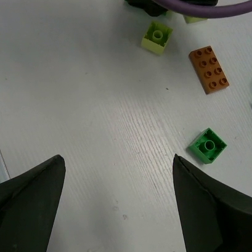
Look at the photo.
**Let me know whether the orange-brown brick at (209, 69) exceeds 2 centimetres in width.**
Yes

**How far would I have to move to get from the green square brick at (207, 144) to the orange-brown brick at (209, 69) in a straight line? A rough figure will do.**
11 centimetres

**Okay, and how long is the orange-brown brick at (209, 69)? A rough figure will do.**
6 centimetres

